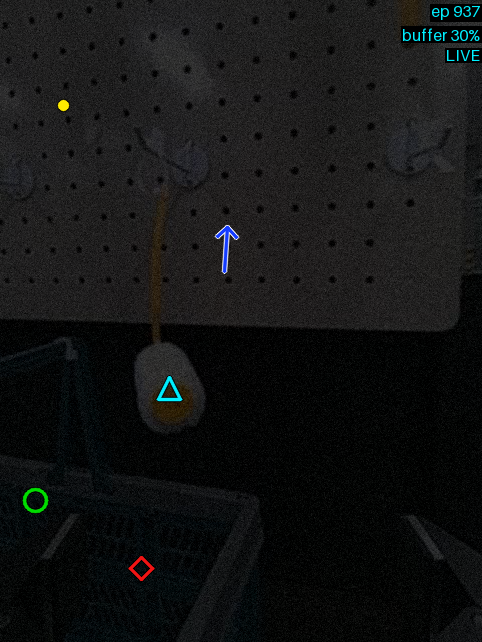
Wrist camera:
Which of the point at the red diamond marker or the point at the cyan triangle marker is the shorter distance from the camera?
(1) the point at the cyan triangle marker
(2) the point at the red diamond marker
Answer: 1
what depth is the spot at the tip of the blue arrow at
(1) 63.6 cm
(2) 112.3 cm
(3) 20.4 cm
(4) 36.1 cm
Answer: 4
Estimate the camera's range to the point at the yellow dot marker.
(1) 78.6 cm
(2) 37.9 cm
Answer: 2
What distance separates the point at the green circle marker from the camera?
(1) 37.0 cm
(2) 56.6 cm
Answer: 1
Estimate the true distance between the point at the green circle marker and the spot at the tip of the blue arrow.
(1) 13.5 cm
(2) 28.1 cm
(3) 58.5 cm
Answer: 2
